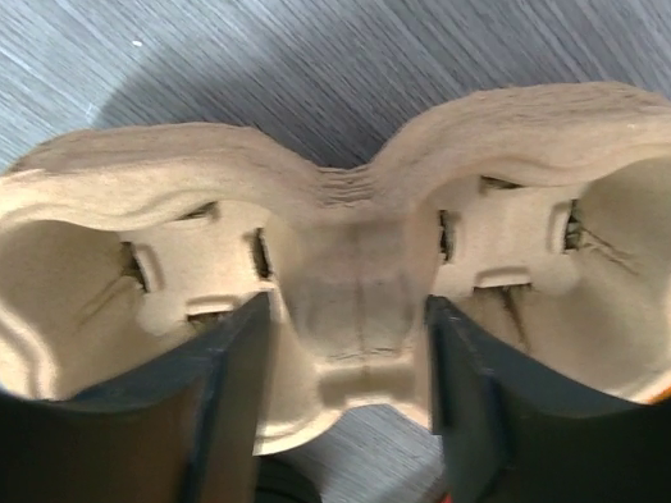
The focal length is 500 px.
Operator: Give an estimate of the distance between the point at x=322, y=371 and the moulded cardboard cup carrier near x=356, y=259.
Robot: Just about 41mm.
Operator: The point at x=256, y=329 — depth?
Robot: Somewhere near 120mm.
Operator: What's the distance to the moulded cardboard cup carrier near x=356, y=259 from the camera position?
Robot: 131mm or so.
